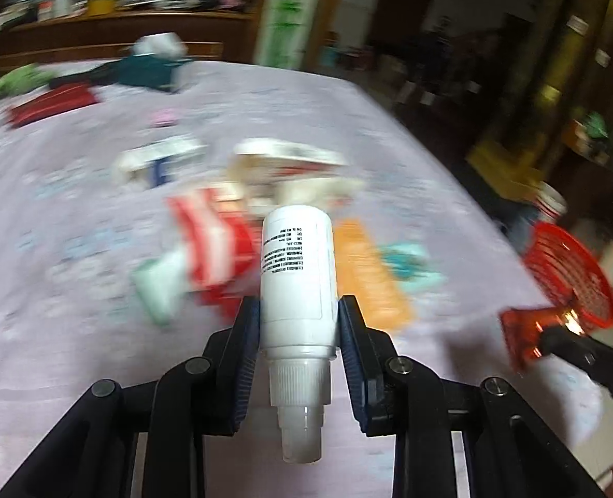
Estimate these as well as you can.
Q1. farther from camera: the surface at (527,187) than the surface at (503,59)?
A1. No.

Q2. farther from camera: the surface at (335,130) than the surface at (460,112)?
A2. No.

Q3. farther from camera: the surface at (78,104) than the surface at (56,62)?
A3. No.

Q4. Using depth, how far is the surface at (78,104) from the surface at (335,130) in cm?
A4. It's about 42.8 cm.

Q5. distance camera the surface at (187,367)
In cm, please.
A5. Its depth is about 7.8 cm.

